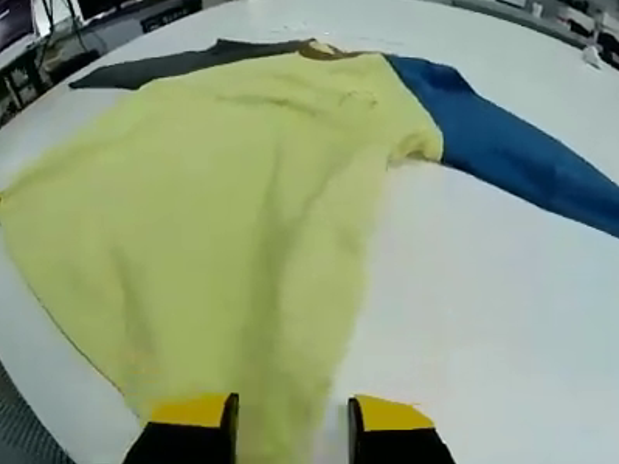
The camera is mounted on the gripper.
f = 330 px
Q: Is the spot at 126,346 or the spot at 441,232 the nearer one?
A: spot at 126,346
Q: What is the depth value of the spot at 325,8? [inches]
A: 25.4
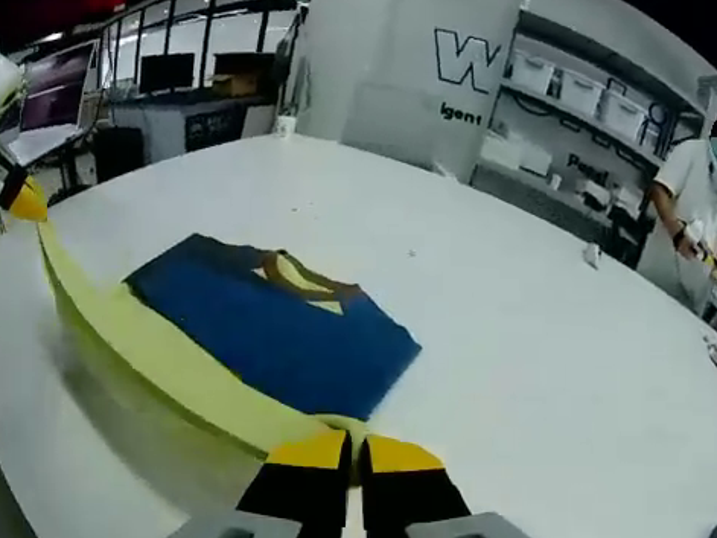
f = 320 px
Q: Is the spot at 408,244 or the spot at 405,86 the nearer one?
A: spot at 408,244
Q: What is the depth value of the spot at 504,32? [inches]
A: 73.3
